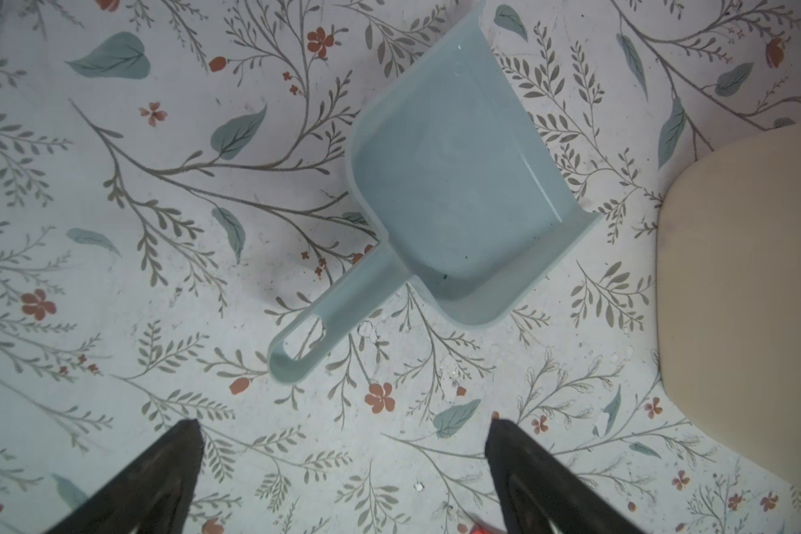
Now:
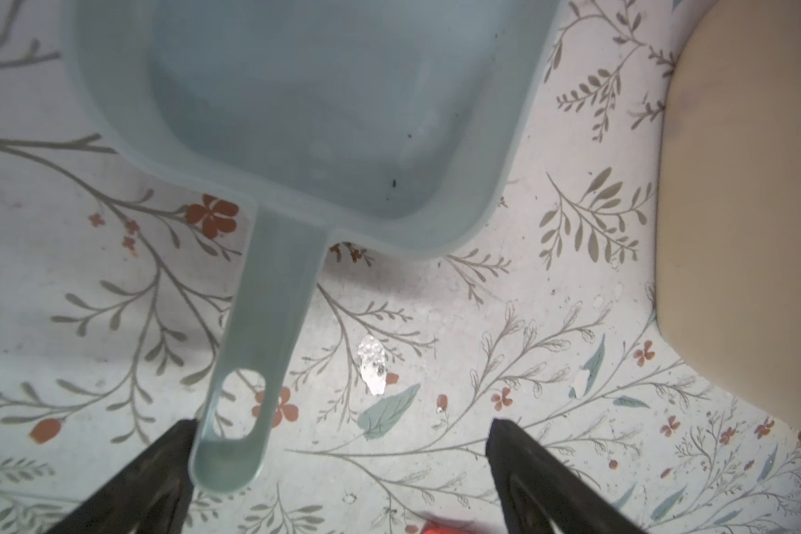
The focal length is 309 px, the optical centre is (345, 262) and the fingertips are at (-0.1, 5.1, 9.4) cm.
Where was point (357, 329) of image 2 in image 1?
[442, 349]
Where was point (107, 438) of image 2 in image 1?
[273, 398]
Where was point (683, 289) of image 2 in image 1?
[679, 356]
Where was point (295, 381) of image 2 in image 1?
[396, 380]
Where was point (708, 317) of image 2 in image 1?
[699, 379]
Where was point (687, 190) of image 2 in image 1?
[676, 284]
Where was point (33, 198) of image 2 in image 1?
[276, 239]
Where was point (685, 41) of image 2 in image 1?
[668, 187]
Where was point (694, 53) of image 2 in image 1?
[675, 196]
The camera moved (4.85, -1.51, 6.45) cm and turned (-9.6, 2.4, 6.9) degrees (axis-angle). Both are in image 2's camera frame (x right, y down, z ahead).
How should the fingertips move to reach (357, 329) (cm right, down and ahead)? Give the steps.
In image 1: (442, 349)
Lens distortion: small
Without the rotation = (442, 349) rotated by (9.6, -2.4, -6.9) degrees = (432, 284)
Shift in x = 432 − 357 = 75 px
Pixels from centre = 432 − 345 = 87 px
Depth = (focal length × move right − pixels from centre × move ahead) / shift = (309 × 4.85 − 87 × 6.45) / 75 = (1498.65 − 561.15) / 75 = 937.5 / 75 = 12.5 cm
Right of the camera = (x − centre x) × depth / focal length = (357 − 345) × 12.5 / 309 = 0.5 cm
Down from the camera = (y − centre y) × depth / focal length = (329 − 262) × 12.5 / 309 = 2.7 cm
From the fingertips = (right, down, depth) − fingertips = (0.5, 2.7, 12.5) − (-0.1, 5.1, 9.4) = (0.6, -2.4, 3.1) cm
Would closing now pinch that exact spot? no
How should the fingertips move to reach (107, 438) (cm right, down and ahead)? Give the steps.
In image 1: (273, 398)
Lens distortion: small
Without the rotation = (273, 398) rotated by (9.6, -2.4, -6.9) degrees = (277, 349)
Shift in x = 277 − 107 = 170 px
Pixels from centre = 277 − 345 = -68 px
Depth = (focal length × move right − pixels from centre × move ahead) / shift = (309 × 4.85 − (-68) × 6.45) / 170 = (1498.65 − (-438.6)) / 170 = 1937.25 / 170 = 11.4 cm
Right of the camera ≈ -8.7 cm
Down from the camera ≈ 6.1 cm
From the fingertips = (right, down, depth) − fingertips = (-8.7, 6.1, 11.4) − (-0.1, 5.1, 9.4) = (-8.6, 1.0, 2.0) cm
Would closing now pinch that exact spot? no
